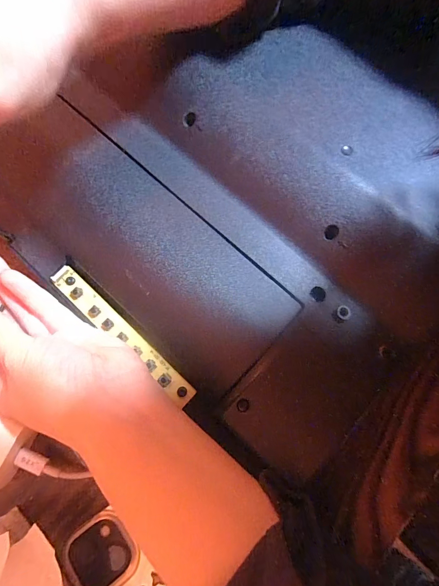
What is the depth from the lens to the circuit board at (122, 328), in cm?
21.7
